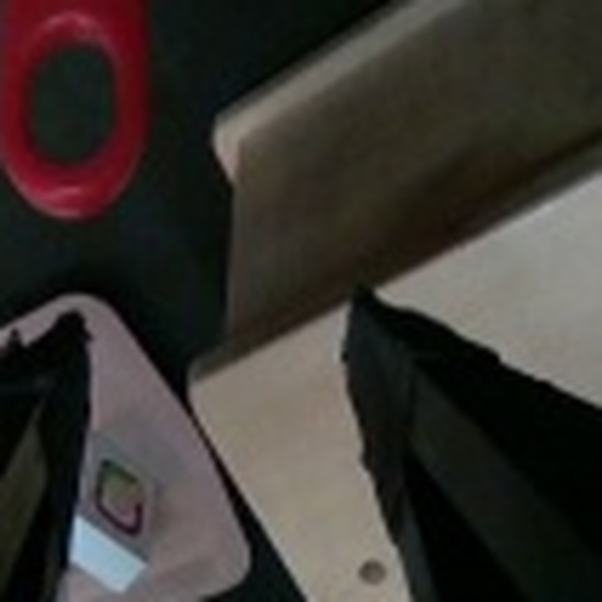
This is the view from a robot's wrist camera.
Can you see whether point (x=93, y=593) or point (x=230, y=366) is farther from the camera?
point (x=93, y=593)
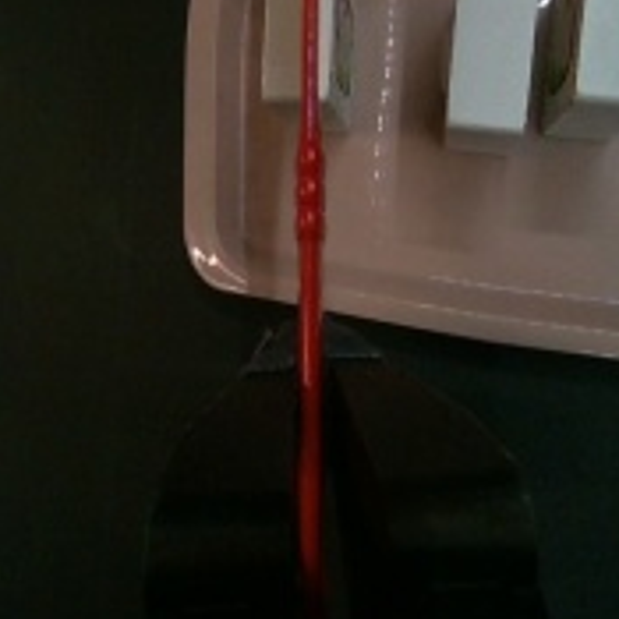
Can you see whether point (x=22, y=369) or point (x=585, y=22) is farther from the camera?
point (x=22, y=369)
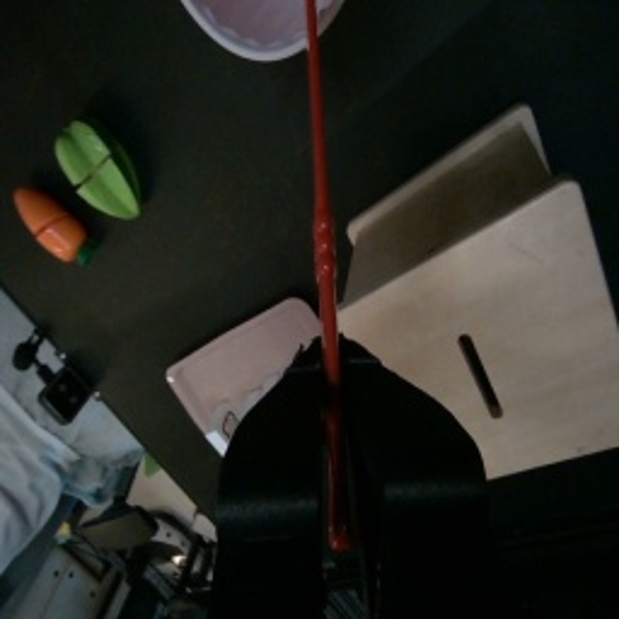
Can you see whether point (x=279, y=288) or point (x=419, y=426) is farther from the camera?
point (x=279, y=288)
